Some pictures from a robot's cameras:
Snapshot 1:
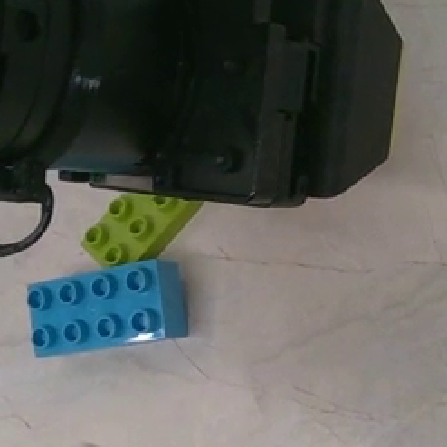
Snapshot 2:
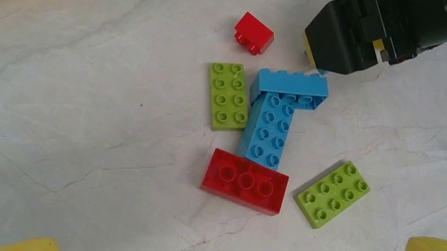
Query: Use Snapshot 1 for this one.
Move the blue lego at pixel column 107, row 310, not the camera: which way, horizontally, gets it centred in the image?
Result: right
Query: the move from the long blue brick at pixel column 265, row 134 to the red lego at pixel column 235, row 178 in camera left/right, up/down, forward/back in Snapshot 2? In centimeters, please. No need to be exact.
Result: left by 3 cm, then down by 3 cm, then back by 1 cm
